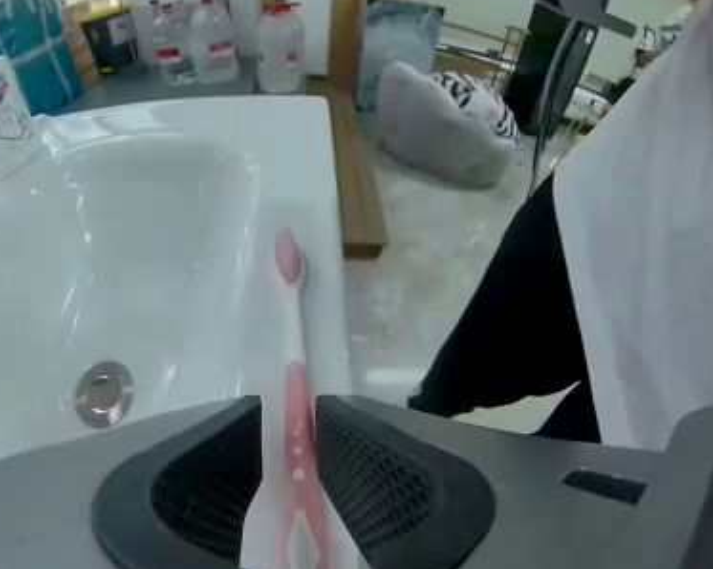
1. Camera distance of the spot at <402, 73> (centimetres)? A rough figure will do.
125 centimetres
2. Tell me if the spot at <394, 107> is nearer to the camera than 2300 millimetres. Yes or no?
yes
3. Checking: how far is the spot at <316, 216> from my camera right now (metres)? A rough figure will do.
0.21 metres
